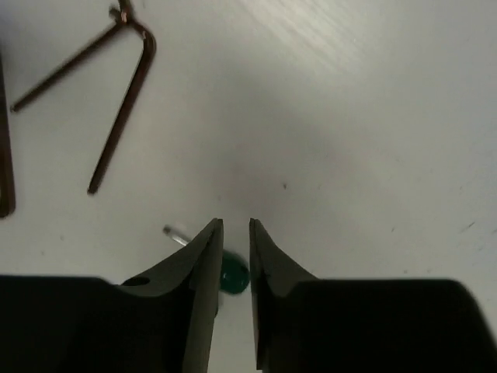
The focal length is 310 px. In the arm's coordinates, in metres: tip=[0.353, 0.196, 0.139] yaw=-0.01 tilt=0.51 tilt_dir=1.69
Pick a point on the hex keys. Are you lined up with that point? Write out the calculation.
Hex keys: pixel (127, 104)
Spot straight below the gripper: (252, 157)
Offset right in the picture ≈ -0.104 m
Offset up in the picture ≈ 0.043 m
Picture right, in the arm's axes = (cos(yaw), sin(yaw)) = (cos(-0.01), sin(-0.01)) = (1.000, -0.010)
Picture up, in the arm's axes = (-sin(yaw), cos(yaw)) = (0.010, 1.000)
Move = offset right × picture right + offset up × picture up = -0.104 × (1.000, -0.010) + 0.043 × (0.010, 1.000) = (-0.104, 0.044) m
Goal = tip + move = (0.353, 0.196) + (-0.104, 0.044) = (0.249, 0.240) m
Distance to move = √((-0.104)² + 0.044²) = 0.113 m
Lined up (within 0.02 m)? 0.113 ≥ 0.02, so no
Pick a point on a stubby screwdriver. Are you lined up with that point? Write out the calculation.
Stubby screwdriver: pixel (233, 276)
Spot straight below the gripper: (252, 157)
Offset right in the picture ≈ -0.015 m
Offset up in the picture ≈ -0.109 m
Picture right, in the arm's axes = (cos(yaw), sin(yaw)) = (cos(-0.01), sin(-0.01)) = (1.000, -0.010)
Picture up, in the arm's axes = (-sin(yaw), cos(yaw)) = (0.010, 1.000)
Move = offset right × picture right + offset up × picture up = -0.015 × (1.000, -0.010) + (-0.109) × (0.010, 1.000) = (-0.016, -0.109) m
Goal = tip + move = (0.353, 0.196) + (-0.016, -0.109) = (0.337, 0.087) m
Distance to move = √((-0.016)² + (-0.109)²) = 0.110 m
Lined up (within 0.02 m)? 0.110 ≥ 0.02, so no
